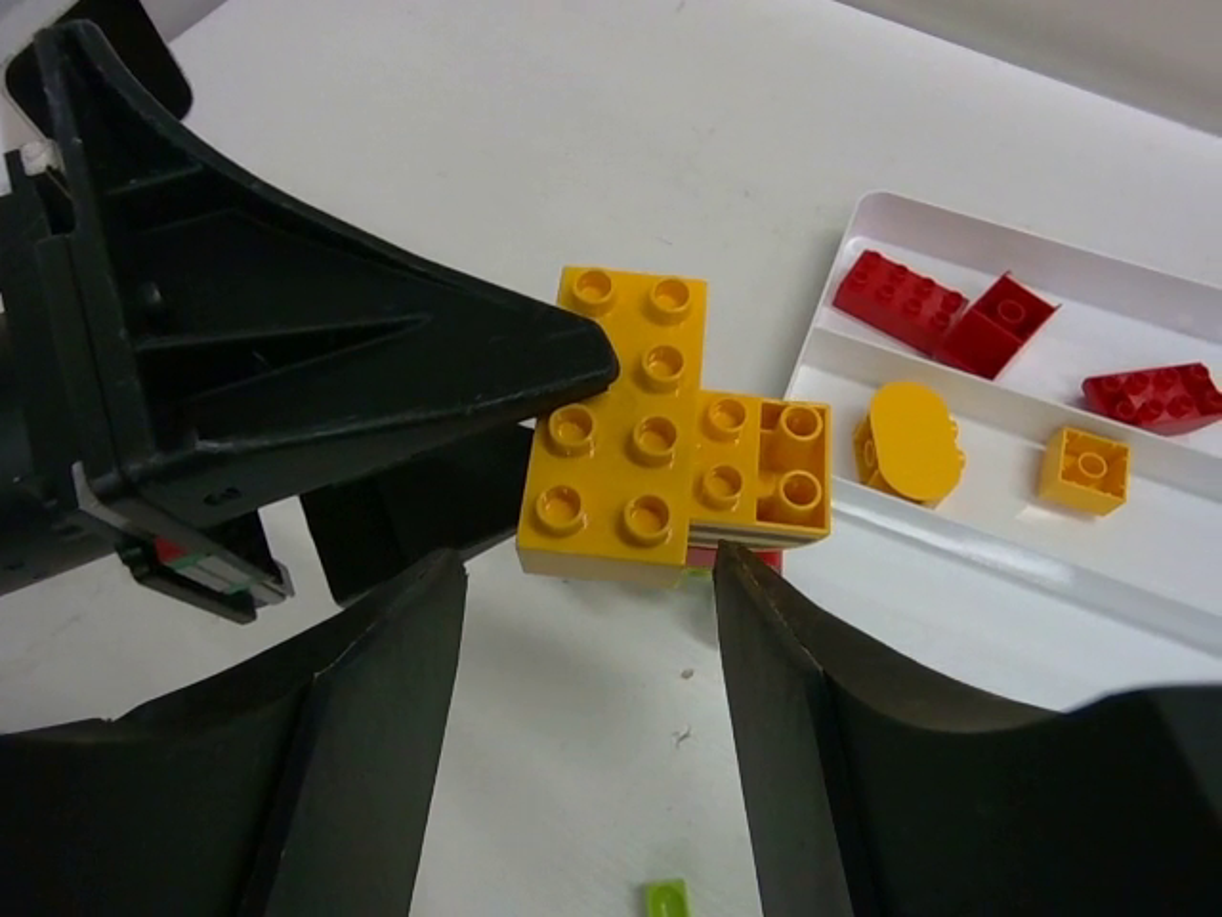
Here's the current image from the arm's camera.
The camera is thirty-five centimetres above the work surface.
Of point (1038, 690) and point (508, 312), point (508, 312) is higher.
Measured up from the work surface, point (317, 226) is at twenty-four centimetres.
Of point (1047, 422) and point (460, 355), point (460, 355) is higher.
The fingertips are twenty centimetres off the work surface.
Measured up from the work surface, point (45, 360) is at twenty-five centimetres.
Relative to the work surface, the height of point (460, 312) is twenty-three centimetres.
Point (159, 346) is twenty-five centimetres above the work surface.
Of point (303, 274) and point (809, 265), point (809, 265) is lower.
